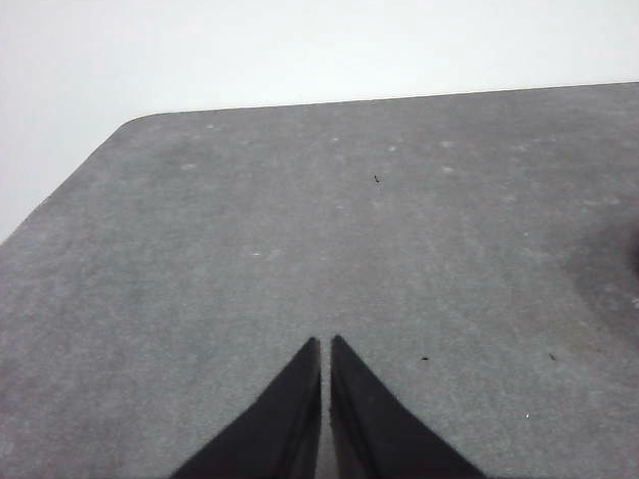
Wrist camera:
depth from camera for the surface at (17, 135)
0.708 metres.
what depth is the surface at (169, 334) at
0.305 metres.
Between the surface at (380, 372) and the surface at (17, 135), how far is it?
0.698 metres.
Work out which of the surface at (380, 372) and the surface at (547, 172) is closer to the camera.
The surface at (380, 372).
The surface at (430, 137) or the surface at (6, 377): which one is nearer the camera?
The surface at (6, 377).
